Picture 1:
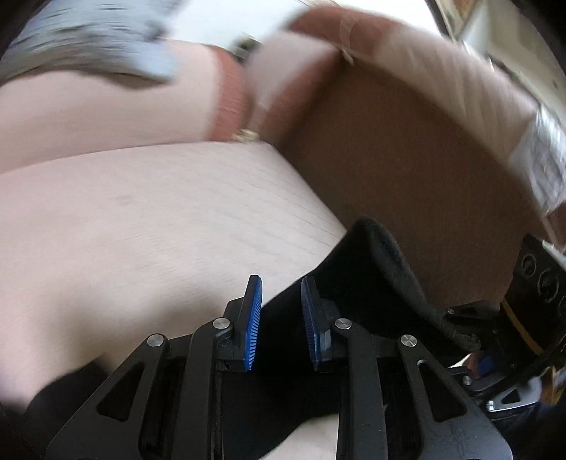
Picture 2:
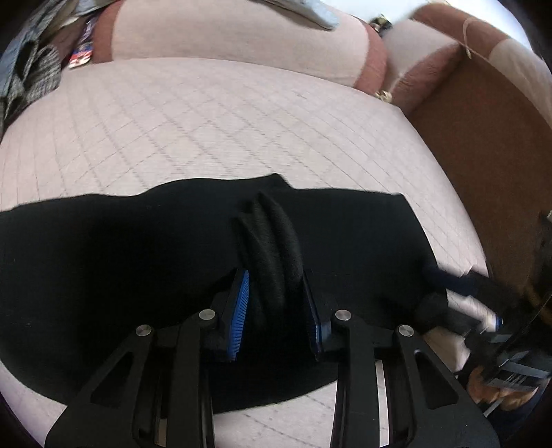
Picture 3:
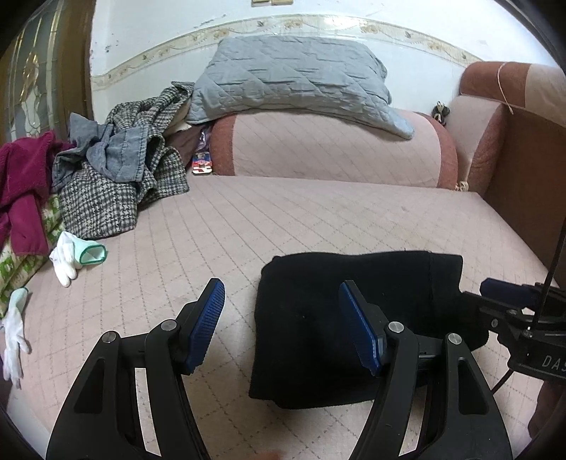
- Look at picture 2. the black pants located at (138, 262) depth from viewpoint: 10.6 centimeters
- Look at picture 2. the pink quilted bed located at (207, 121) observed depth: 20.9 centimeters
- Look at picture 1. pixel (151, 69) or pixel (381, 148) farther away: pixel (381, 148)
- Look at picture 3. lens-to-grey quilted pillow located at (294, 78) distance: 47.2 centimeters
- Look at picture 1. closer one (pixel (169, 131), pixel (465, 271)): pixel (465, 271)
